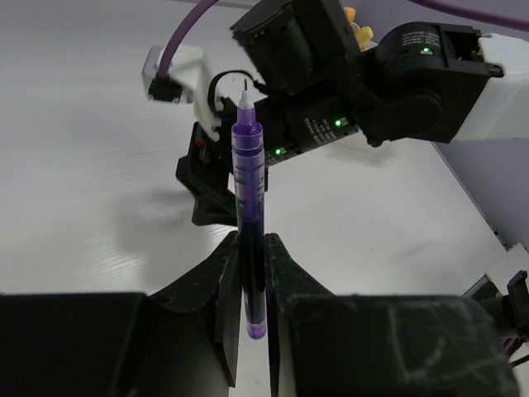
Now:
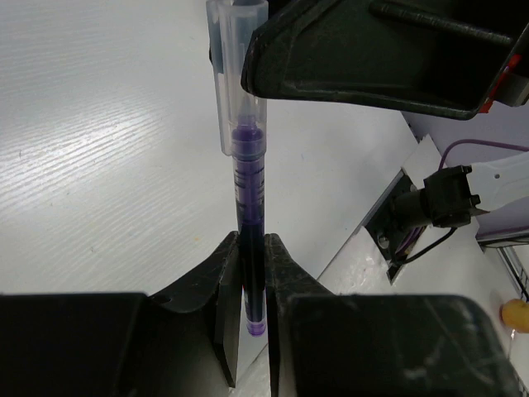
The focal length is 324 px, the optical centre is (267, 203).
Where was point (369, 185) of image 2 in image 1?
[444, 286]
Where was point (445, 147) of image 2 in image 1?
out of view
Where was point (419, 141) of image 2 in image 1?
[508, 249]
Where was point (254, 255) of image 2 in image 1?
on the gripper
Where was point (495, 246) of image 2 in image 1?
out of view
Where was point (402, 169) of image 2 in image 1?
[485, 275]
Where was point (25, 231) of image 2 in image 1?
[148, 275]
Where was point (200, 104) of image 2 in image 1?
[285, 198]
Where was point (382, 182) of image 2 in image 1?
[460, 285]
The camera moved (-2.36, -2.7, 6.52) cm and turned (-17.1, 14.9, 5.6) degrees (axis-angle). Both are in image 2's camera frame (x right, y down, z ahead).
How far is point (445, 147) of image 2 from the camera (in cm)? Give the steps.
In image 1: out of view, so can't triangulate
Estimated depth ≈ 75.9 cm
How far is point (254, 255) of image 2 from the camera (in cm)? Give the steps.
In image 1: it moves with the camera, so can't triangulate
Estimated depth ≈ 12.4 cm
